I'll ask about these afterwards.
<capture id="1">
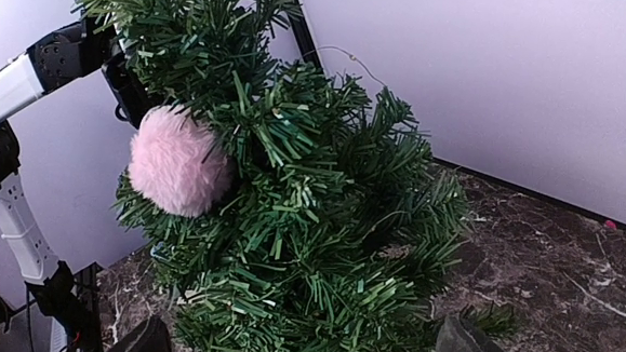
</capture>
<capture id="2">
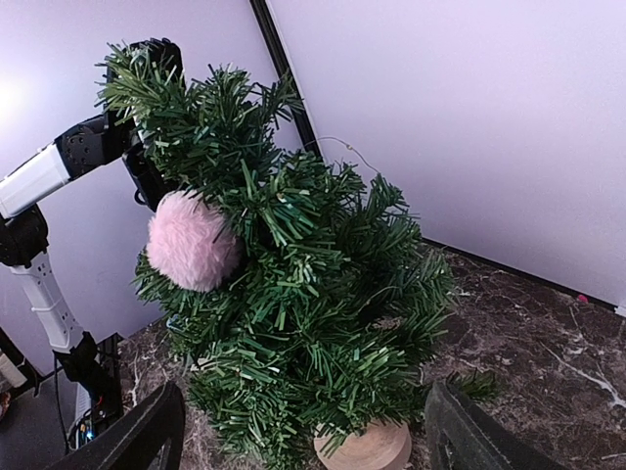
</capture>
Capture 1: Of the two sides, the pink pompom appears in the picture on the left.
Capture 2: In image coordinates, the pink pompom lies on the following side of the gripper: left.
